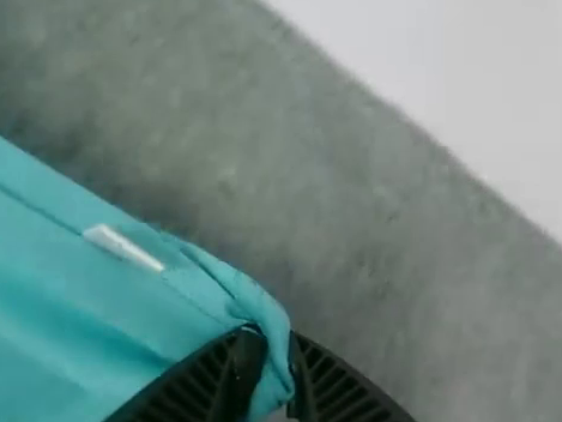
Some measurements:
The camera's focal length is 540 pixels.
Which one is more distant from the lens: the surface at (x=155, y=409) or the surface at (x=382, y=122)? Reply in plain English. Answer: The surface at (x=382, y=122) is the farther one.
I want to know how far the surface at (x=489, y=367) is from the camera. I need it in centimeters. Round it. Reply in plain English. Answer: About 25 cm.
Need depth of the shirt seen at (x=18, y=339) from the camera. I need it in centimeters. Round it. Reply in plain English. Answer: Looks like 15 cm.
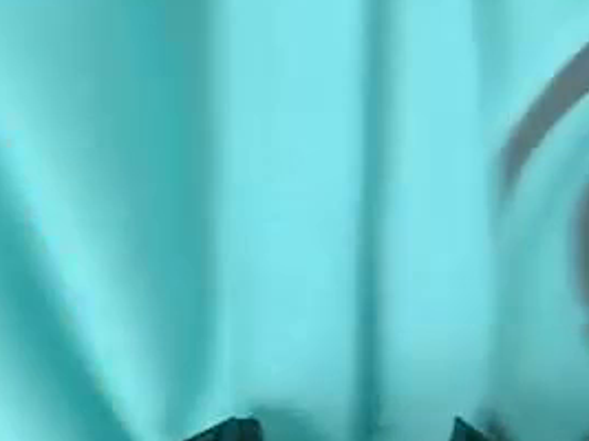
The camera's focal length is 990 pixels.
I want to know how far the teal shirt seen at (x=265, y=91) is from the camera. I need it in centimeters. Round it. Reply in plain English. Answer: About 12 cm.
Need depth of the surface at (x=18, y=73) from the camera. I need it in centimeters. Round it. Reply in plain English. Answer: Looks like 12 cm.
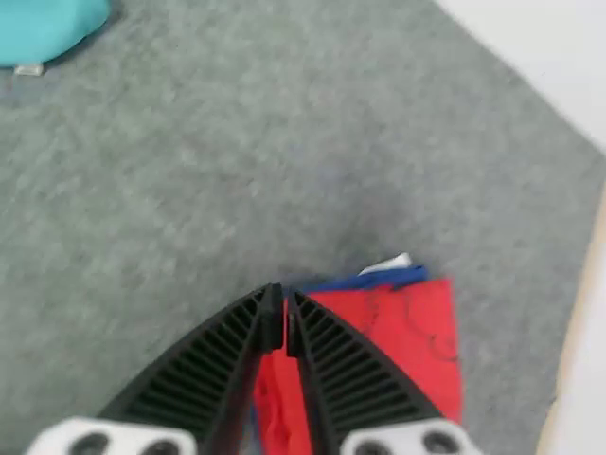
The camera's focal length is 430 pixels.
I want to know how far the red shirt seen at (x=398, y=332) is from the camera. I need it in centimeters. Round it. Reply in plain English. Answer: About 32 cm.
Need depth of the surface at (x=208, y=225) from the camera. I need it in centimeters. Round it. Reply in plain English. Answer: Looks like 31 cm.
